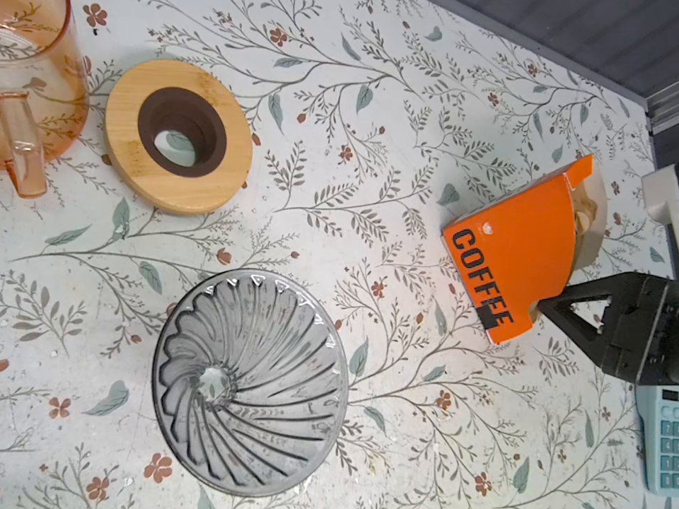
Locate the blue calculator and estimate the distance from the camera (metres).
(677, 444), 0.515m
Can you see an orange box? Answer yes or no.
yes
